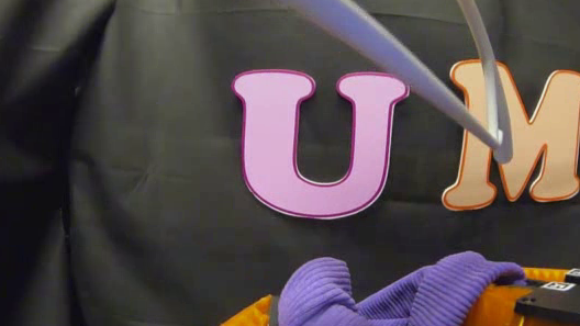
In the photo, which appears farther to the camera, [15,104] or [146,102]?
[146,102]

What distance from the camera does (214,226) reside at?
0.61 meters

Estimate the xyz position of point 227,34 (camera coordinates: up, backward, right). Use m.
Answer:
(0.272, -0.609, -0.117)

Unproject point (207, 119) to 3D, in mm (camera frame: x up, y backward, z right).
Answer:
(88, -613, -149)

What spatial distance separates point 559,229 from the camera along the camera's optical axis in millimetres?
559

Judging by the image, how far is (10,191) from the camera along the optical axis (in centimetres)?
44.2

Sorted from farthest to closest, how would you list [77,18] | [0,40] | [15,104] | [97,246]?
[97,246] > [77,18] > [15,104] > [0,40]

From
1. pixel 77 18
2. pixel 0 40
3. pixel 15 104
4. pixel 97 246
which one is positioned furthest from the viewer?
pixel 97 246

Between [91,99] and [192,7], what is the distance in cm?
28.7

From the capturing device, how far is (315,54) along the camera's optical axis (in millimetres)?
595

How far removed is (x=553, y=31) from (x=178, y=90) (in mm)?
771

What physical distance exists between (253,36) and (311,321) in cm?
59.4

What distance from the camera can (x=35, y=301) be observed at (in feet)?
1.55

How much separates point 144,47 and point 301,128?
356mm

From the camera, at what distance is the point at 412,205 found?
59.5cm

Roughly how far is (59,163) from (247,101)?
1.262ft

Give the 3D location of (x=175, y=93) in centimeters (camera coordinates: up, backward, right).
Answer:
(14.3, -61.5, -21.3)

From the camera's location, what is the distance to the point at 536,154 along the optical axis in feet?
1.77

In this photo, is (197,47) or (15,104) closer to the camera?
(15,104)

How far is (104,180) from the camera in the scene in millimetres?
600

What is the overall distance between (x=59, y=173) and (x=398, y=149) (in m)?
0.63

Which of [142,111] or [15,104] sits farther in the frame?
[142,111]

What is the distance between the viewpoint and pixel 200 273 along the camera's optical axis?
609mm
